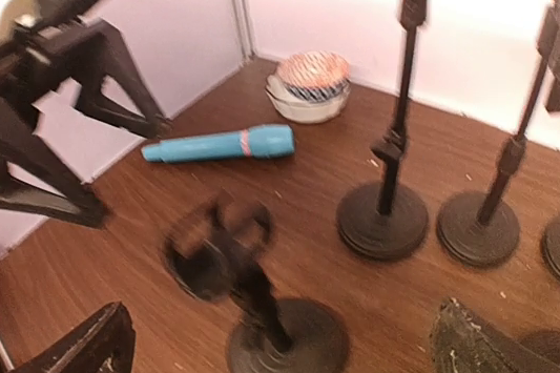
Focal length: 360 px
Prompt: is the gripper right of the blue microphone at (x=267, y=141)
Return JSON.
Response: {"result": true}

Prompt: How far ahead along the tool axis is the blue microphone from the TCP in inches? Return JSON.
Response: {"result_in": 15.5}

